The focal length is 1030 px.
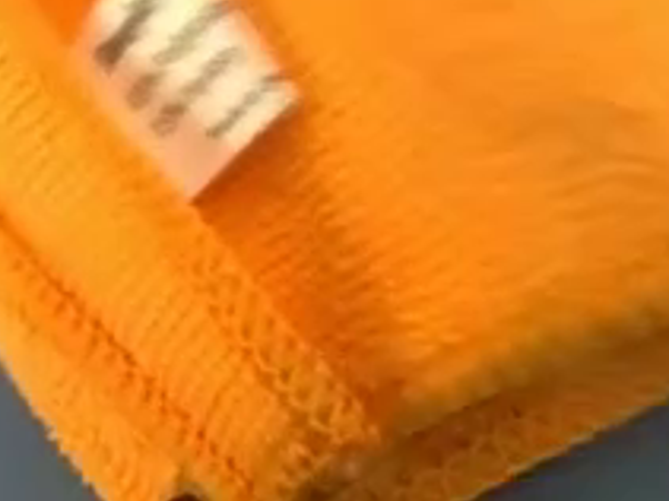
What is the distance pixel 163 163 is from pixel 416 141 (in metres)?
0.025

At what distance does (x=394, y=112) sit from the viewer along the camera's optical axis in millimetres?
106

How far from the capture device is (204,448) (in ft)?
0.334

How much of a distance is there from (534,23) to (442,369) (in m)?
0.033

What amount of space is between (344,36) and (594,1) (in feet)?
0.075

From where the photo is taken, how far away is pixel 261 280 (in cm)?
10.6

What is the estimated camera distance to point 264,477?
0.327ft

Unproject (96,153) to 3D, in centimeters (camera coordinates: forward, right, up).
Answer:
(10.6, -2.5, 1.0)

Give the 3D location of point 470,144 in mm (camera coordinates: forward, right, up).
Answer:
(105, 12, 10)

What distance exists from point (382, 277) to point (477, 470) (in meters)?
0.021

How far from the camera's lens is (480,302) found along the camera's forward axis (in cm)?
10.2

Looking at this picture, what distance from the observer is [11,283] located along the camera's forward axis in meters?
0.109

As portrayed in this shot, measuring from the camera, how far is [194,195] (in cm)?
10.7

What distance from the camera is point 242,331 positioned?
3.97 inches
